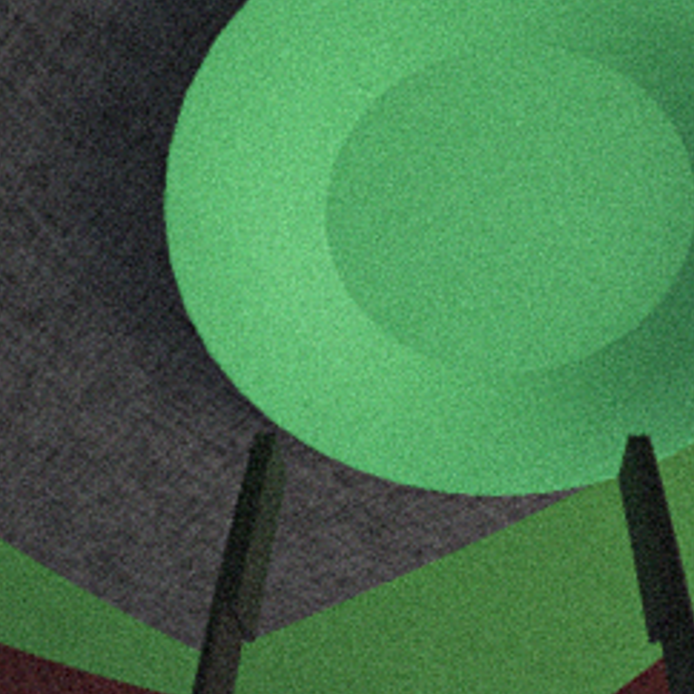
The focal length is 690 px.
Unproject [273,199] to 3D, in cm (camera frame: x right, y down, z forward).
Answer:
(-2.1, -4.1, 19.2)

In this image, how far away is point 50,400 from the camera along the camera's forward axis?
0.882 feet

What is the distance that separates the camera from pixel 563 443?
23.0 centimetres

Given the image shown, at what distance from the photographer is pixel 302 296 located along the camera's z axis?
0.213 m

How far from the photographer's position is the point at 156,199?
0.207 meters

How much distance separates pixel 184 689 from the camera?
0.447 meters

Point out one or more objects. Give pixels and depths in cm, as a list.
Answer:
- plate (506,190): 18.8 cm

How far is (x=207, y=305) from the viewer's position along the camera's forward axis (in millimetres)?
203

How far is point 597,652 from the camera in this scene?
0.361m

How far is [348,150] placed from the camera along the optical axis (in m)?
0.186

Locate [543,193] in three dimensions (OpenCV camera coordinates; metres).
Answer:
(0.055, -0.044, 0.187)
